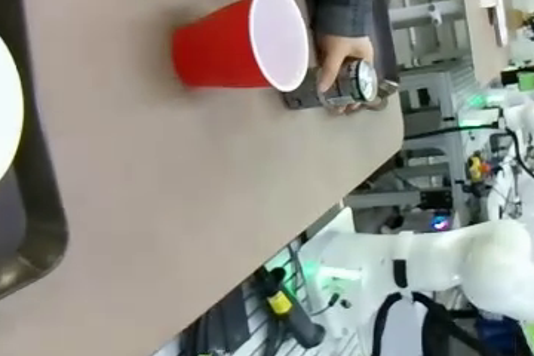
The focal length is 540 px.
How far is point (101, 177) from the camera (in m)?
0.459
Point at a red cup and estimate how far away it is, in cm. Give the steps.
Position in the image: (251, 43)
Endpoints: (240, 0), (240, 86)
Size in the image = 86 - 0 = 86 px
Physical size ~ 8.7 cm
Depth = focal length * physical size / size in the image = 540 * 8.7 / 86 = 54.6 cm
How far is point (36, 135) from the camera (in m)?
0.346
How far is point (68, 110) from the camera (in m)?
0.423
